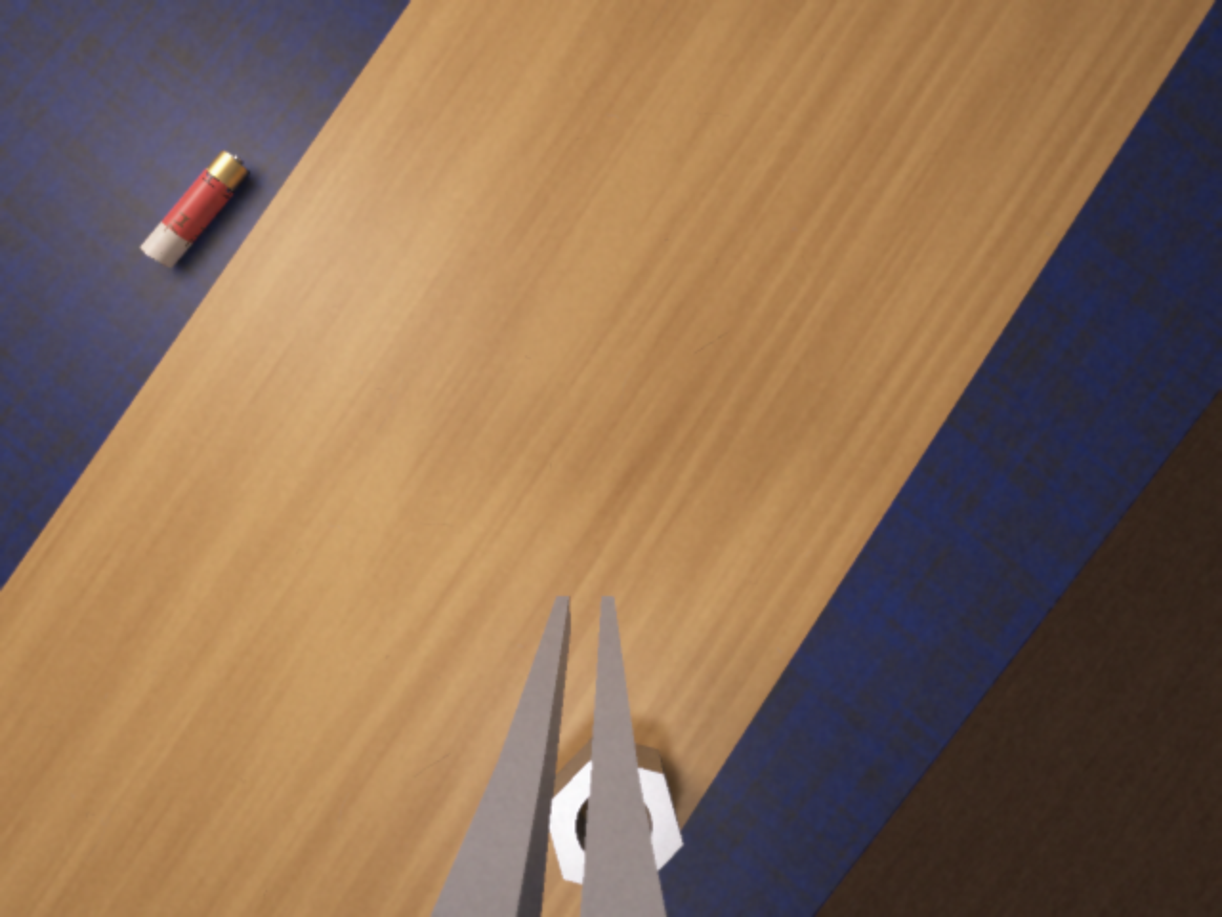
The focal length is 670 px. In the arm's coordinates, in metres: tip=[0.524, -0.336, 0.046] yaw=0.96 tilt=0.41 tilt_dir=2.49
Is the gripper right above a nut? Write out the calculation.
Nut: pixel (575, 791)
Going straight down, the gripper lands at: (592, 578)
Error right in the image: about -0.005 m
Error up in the image: about -0.063 m
Image right, in the arm's axes = (cos(yaw), sin(yaw)) = (cos(0.96), sin(0.96)) = (0.574, 0.819)
Image up, in the arm's axes = (-sin(yaw), cos(yaw)) = (-0.819, 0.574)
Move = error right * image right + error up * image up = -0.005 * (0.574, 0.819) + (-0.063) * (-0.819, 0.574) = (0.049, -0.040) m
Target = tip + move = (0.524, -0.336) + (0.049, -0.040) = (0.573, -0.376) m
Distance to move = sqrt(0.049^2 + (-0.040)^2) = 0.063 m
Lined up (within 0.02 m)? 0.063 >= 0.02, so no
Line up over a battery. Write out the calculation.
Battery: pixel (195, 209)
Going straight down, the gripper lands at: (592, 578)
Error right in the image: about -0.135 m
Error up in the image: about 0.126 m
Image right, in the arm's axes = (cos(yaw), sin(yaw)) = (cos(0.96), sin(0.96)) = (0.574, 0.819)
Image up, in the arm's axes = (-sin(yaw), cos(yaw)) = (-0.819, 0.574)
Move = error right * image right + error up * image up = -0.135 * (0.574, 0.819) + 0.126 * (-0.819, 0.574) = (-0.181, -0.038) m
Target = tip + move = (0.524, -0.336) + (-0.181, -0.038) = (0.343, -0.374) m
Distance to move = sqrt((-0.181)^2 + (-0.038)^2) = 0.185 m
Already lined up (within 0.02 m)? 0.185 >= 0.02, so no
